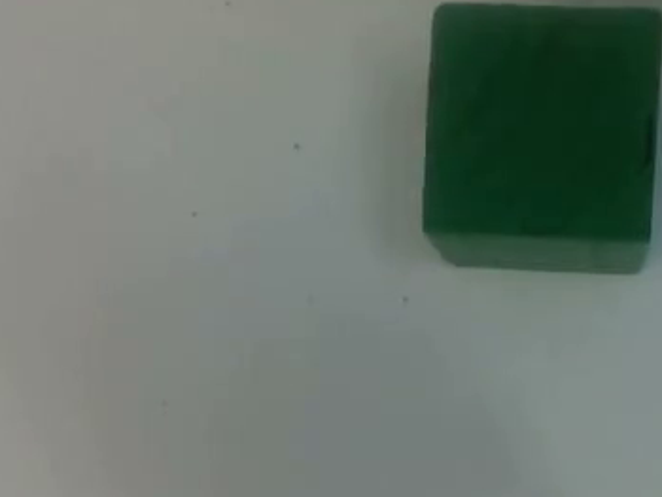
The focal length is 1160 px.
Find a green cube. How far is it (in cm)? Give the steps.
Pixel: (543, 95)
Endpoints: (429, 131), (655, 142)
Size in the image = √((655 - 429)² + (142 - 131)²) = 226 px
Actual size ≈ 4.8 cm
Depth = focal length · actual size / size in the image = 1160 · 4.8 / 226 = 24.6 cm
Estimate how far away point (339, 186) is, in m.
0.30
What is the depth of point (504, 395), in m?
0.29
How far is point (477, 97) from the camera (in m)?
0.25
